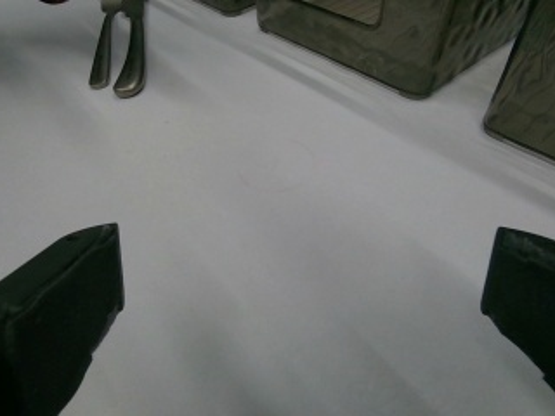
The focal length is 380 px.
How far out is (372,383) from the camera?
119mm

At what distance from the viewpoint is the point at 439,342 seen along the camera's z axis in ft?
0.415

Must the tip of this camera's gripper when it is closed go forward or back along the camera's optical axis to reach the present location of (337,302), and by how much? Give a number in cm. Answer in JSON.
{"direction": "forward", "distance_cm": 2.6}

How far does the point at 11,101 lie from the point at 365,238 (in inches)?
9.81

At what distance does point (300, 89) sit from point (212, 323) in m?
0.156

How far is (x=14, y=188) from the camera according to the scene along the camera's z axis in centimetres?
19.0

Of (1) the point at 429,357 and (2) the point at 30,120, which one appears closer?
(1) the point at 429,357

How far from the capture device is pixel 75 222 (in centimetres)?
17.2

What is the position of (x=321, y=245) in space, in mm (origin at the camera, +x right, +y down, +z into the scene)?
(18, 15, 155)

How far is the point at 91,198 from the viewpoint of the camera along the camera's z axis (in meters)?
0.182

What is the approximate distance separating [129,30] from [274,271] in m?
0.265

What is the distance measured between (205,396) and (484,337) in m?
0.094

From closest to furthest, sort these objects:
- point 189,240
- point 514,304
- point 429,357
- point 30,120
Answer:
point 514,304
point 429,357
point 189,240
point 30,120

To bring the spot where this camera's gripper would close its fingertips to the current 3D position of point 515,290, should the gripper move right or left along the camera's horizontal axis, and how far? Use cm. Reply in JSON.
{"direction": "right", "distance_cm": 4.3}

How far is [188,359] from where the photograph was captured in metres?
0.127

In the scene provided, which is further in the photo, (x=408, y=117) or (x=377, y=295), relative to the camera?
(x=408, y=117)

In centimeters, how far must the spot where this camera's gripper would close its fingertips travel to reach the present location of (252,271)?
4.4

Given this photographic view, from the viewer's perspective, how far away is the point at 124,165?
0.196 metres

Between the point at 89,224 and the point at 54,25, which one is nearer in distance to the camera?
the point at 89,224

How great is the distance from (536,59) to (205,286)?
6.66 inches

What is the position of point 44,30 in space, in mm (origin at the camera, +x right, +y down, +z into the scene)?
(-204, -156, 319)

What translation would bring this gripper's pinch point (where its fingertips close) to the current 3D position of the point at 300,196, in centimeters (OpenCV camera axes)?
(0.6, -1.2, 6.1)

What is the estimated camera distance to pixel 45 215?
0.175 meters

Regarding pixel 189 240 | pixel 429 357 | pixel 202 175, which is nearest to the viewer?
pixel 429 357

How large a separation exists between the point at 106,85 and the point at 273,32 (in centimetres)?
12.6

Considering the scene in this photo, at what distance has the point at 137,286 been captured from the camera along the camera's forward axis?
0.484 feet

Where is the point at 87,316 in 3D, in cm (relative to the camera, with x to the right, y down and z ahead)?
(-3.5, 2.0, 6.8)
